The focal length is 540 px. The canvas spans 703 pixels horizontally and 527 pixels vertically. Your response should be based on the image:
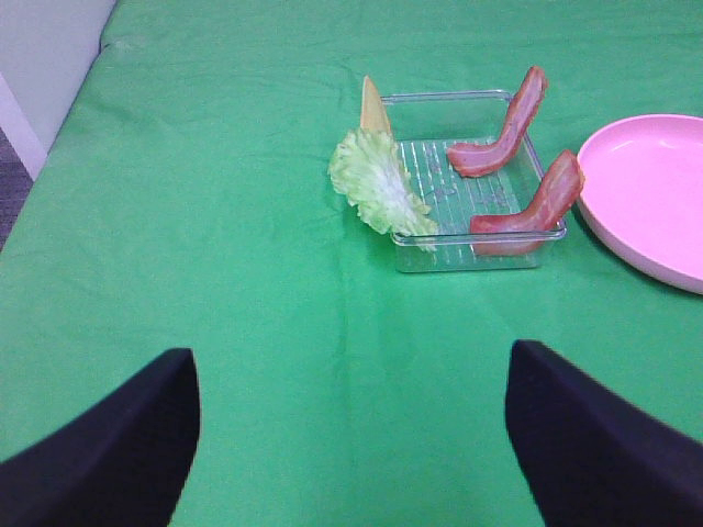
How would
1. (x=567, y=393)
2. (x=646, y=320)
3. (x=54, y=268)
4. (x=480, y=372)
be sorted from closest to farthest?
(x=567, y=393) < (x=480, y=372) < (x=646, y=320) < (x=54, y=268)

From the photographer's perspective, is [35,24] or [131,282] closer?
[131,282]

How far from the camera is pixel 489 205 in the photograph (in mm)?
498

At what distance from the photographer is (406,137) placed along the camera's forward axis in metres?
0.563

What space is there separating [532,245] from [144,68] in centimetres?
49.9

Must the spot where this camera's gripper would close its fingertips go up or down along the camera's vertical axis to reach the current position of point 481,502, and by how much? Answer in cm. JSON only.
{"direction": "down", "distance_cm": 12.8}

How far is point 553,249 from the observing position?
46.6cm

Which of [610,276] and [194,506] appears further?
[610,276]

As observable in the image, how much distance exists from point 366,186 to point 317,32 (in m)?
0.373

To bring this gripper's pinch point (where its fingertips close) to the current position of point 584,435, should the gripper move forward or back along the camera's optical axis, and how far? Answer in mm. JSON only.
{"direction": "back", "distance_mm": 34}

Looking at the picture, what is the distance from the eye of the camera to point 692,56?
0.666 m

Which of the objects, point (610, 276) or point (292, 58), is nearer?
point (610, 276)

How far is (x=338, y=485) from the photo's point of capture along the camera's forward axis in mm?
339

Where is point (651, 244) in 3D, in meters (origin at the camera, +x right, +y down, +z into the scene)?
(0.254, 0.004, 0.460)

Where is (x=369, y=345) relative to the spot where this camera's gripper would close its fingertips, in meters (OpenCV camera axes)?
(0.015, 0.047, 0.284)

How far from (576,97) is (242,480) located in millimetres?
522

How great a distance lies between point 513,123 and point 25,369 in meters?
0.447

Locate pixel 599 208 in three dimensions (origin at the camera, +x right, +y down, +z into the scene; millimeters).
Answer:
(222, -28, 484)

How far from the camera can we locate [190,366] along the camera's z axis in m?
0.115

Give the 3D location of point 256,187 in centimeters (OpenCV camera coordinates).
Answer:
(-8.9, -5.0, 51.9)

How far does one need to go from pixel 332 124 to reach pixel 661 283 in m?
0.345

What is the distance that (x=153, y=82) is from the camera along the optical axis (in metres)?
0.638

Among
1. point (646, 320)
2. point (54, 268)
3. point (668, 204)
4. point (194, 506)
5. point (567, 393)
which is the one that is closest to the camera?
point (567, 393)

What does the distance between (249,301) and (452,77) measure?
0.376 metres

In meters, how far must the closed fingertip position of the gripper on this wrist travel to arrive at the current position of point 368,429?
0.260

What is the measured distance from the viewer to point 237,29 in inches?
28.36

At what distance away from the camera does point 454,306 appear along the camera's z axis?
1.398 ft
